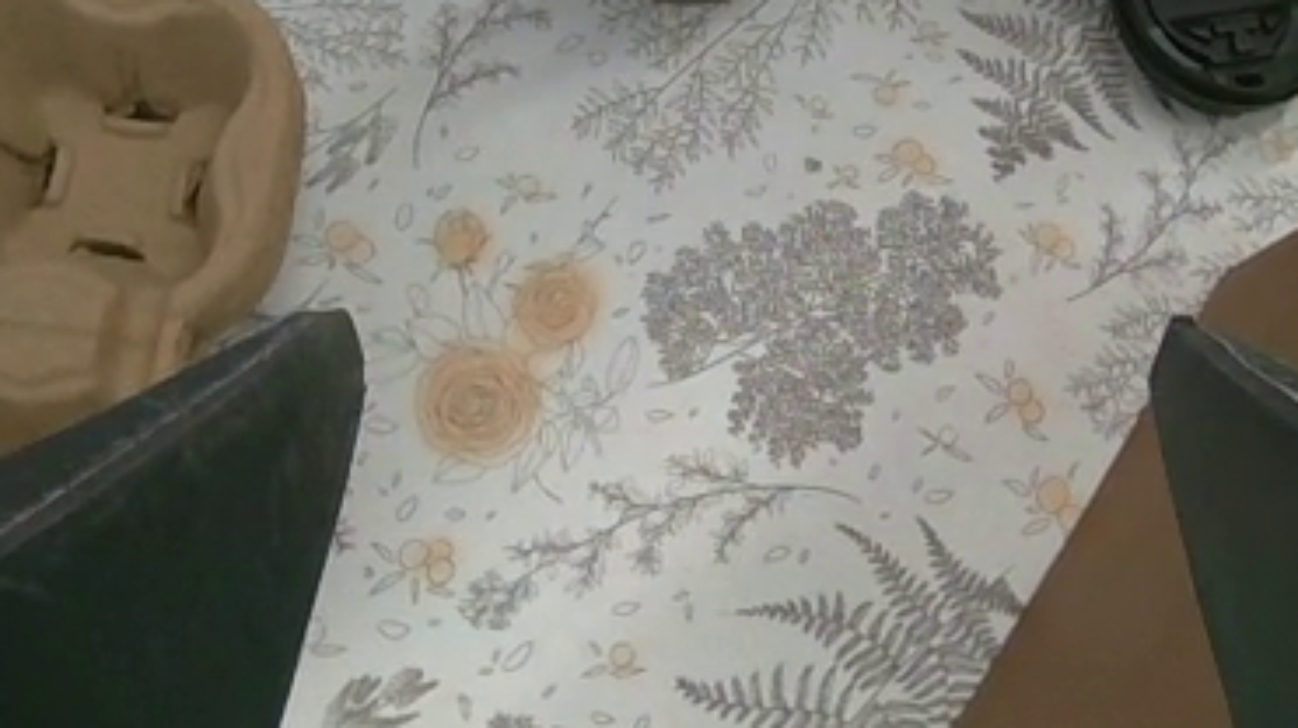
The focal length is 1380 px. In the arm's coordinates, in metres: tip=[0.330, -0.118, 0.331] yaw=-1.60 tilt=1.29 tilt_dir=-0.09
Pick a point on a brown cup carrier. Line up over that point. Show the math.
Brown cup carrier: pixel (85, 155)
Spot straight below the gripper: (565, 623)
Gap right in the picture: about -0.156 m
Gap up in the picture: about 0.129 m
Picture right, in the arm's axes = (cos(yaw), sin(yaw)) = (cos(-1.60), sin(-1.60)) = (-0.029, -1.000)
Picture up, in the arm's axes = (-sin(yaw), cos(yaw)) = (1.000, -0.029)
Move = gap right * picture right + gap up * picture up = -0.156 * (-0.029, -1.000) + 0.129 * (1.000, -0.029) = (0.134, 0.152) m
New position = tip + move = (0.330, -0.118) + (0.134, 0.152) = (0.464, 0.034) m
Distance to move = sqrt(0.134^2 + 0.152^2) = 0.203 m
Lined up before the move (within 0.02 m)? 0.203 >= 0.02, so no
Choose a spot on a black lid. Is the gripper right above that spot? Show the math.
Black lid: pixel (1236, 12)
Spot straight below the gripper: (565, 623)
Gap right in the picture: about 0.245 m
Gap up in the picture: about 0.231 m
Picture right, in the arm's axes = (cos(yaw), sin(yaw)) = (cos(-1.60), sin(-1.60)) = (-0.029, -1.000)
Picture up, in the arm's axes = (-sin(yaw), cos(yaw)) = (1.000, -0.029)
Move = gap right * picture right + gap up * picture up = 0.245 * (-0.029, -1.000) + 0.231 * (1.000, -0.029) = (0.224, -0.252) m
New position = tip + move = (0.330, -0.118) + (0.224, -0.252) = (0.554, -0.370) m
Distance to move = sqrt(0.224^2 + (-0.252)^2) = 0.337 m
Lined up (within 0.02 m)? 0.337 >= 0.02, so no
